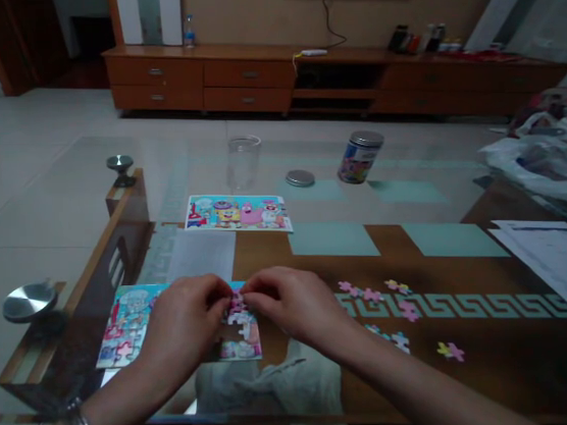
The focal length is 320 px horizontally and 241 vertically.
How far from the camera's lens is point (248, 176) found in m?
0.546

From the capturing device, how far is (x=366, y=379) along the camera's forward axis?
10.75 inches

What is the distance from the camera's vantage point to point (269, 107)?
66.55 inches

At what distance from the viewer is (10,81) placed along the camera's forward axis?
63.50 inches

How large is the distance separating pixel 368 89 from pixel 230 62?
79.1 centimetres

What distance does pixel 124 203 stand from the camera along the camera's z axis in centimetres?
60.0

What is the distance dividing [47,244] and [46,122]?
1.108 meters

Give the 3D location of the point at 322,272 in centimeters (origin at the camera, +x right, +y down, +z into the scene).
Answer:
(8.1, 17.2, 79.6)

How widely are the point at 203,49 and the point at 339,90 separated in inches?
32.43

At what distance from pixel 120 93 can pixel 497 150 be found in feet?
5.052

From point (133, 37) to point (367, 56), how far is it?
1.287 metres

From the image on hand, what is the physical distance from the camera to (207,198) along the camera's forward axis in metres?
0.516

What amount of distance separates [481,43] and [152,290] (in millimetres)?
2426

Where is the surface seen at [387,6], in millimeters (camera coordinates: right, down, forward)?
(578, -1502, 1632)

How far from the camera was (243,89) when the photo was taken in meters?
1.527

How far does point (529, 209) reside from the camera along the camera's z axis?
0.671 m

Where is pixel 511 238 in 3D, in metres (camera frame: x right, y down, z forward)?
(0.322, 0.043, 0.546)

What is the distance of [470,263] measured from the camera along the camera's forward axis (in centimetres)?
76.4
